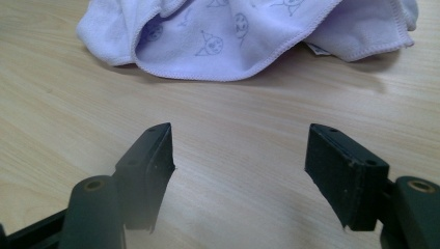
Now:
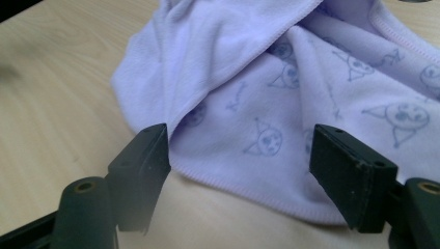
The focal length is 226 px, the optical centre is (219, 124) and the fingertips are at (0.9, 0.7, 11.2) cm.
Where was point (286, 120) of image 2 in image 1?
[223, 30]
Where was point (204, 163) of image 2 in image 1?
[166, 65]
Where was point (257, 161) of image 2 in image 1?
[207, 59]
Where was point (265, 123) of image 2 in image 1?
[209, 34]
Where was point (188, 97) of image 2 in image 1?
[146, 12]
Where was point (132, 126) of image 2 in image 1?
[101, 55]
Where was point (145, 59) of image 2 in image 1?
[107, 13]
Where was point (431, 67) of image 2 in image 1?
out of view
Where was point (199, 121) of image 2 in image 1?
[158, 37]
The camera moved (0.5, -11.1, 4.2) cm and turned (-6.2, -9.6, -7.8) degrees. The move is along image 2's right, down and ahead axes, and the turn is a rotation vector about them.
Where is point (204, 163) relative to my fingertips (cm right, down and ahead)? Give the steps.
Same point in image 1: (166, 65)
Lens distortion: small
Corrected for the turn = (166, 65) rotated by (6.2, 9.6, 7.8) degrees = (214, 35)
Disparity in y = 35 − 163 = -128 px
Pixels from centre = 35 − 124 = -89 px
Depth = (focal length × move down − pixels from centre × move ahead) / disparity = (226 × (-11.1) − (-89) × 4.2) / (-128) = (-2508.6 − (-373.8)) / (-128) = -2134.8 / (-128) = 16.7 cm
Right of the camera = (x − centre x) × depth / focal length = (204 − 219) × 16.7 / 226 = -1.1 cm
Down from the camera = (y − centre y) × depth / focal length = (163 − 124) × 16.7 / 226 = 2.9 cm
Offset = (right, down, depth) − fingertips = (-1.1, 2.9, 16.7) − (0.9, 0.7, 11.2) = (-2.0, 2.2, 5.5) cm
Between the fingers? no
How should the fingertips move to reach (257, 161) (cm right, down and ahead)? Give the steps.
Same point in image 1: (207, 59)
Lens distortion: small
Corrected for the turn = (207, 59) rotated by (6.2, 9.6, 7.8) degrees = (256, 32)
Disparity in y = 32 − 161 = -129 px
Pixels from centre = 32 − 124 = -92 px
Depth = (focal length × move down − pixels from centre × move ahead) / disparity = (226 × (-11.1) − (-92) × 4.2) / (-129) = (-2508.6 − (-386.4)) / (-129) = -2122.2 / (-129) = 16.5 cm
Right of the camera = (x − centre x) × depth / focal length = (257 − 219) × 16.5 / 226 = 2.8 cm
Down from the camera = (y − centre y) × depth / focal length = (161 − 124) × 16.5 / 226 = 2.7 cm
Offset = (right, down, depth) − fingertips = (2.8, 2.7, 16.5) − (0.9, 0.7, 11.2) = (1.9, 2.0, 5.3) cm
Between the fingers? no
